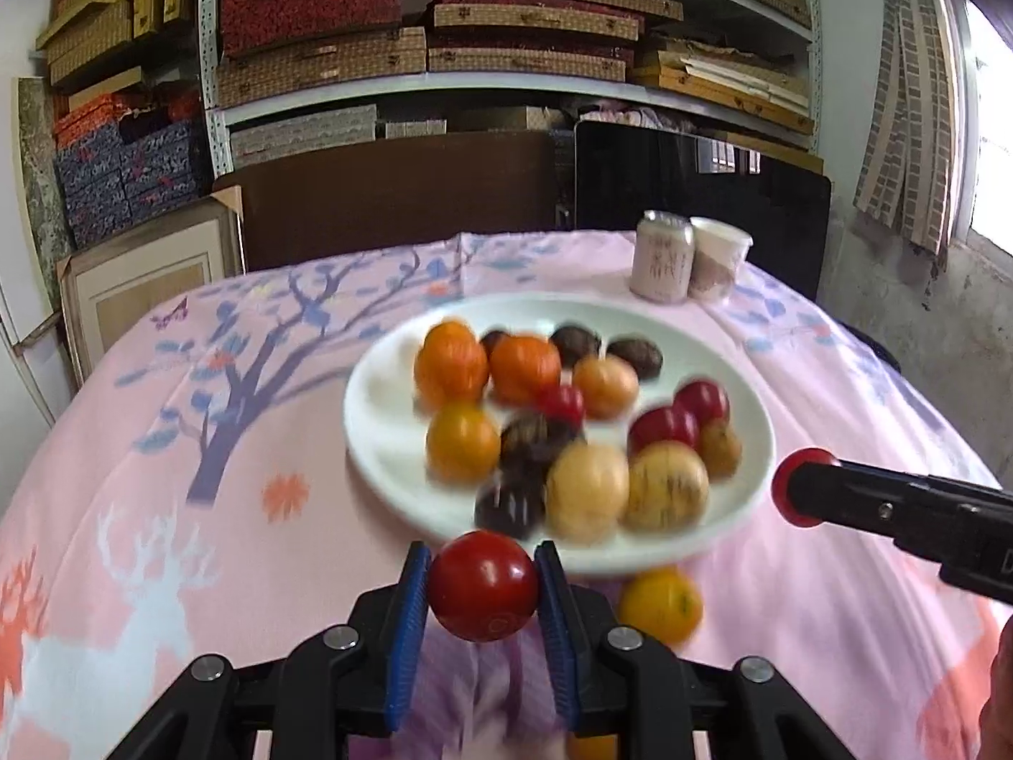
From the orange fruit @ (460, 435) to the white plate @ (385, 429) it is 0.056 m.
From the round orange @ (449, 363) to the pink cloth @ (193, 510) it is 0.176 m.
The camera sees the orange fruit @ (460, 435) at a depth of 0.210 m.
The breadth of the orange fruit @ (460, 435) is about 0.036 m.
